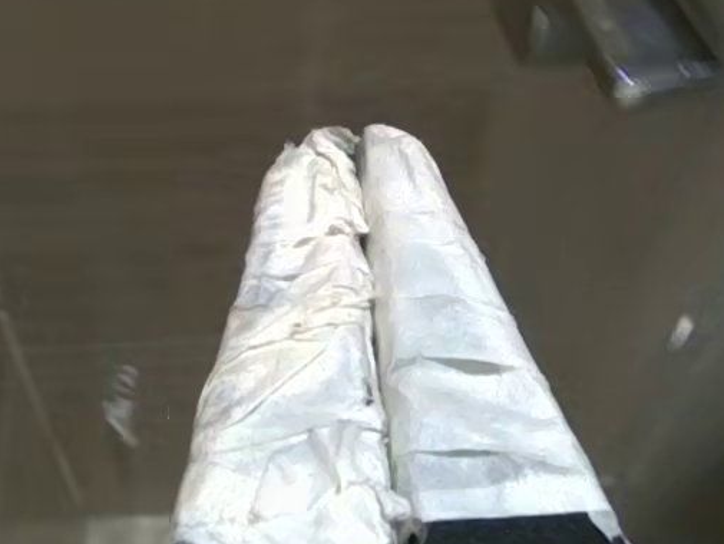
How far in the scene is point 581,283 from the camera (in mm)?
301

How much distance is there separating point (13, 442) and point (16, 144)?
0.230 m

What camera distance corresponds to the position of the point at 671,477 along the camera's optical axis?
28.6cm

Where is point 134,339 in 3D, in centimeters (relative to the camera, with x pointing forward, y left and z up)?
(64.6, 16.1, -4.7)

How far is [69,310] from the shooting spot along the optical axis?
0.613 meters

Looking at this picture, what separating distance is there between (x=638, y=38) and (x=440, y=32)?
0.277 m

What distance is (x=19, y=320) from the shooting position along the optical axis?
612 mm

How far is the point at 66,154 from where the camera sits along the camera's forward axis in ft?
1.669

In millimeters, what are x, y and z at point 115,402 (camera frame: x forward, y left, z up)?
(695, 187, -98)

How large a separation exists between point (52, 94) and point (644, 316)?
1.093ft

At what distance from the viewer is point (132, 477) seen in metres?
0.780

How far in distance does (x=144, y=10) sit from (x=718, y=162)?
30.8 cm

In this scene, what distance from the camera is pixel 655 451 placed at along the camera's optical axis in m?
0.281

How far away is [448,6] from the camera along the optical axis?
0.468 metres

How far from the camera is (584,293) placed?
0.981 ft

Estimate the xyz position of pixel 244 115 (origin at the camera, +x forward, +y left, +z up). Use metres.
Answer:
(0.503, 0.065, 0.086)
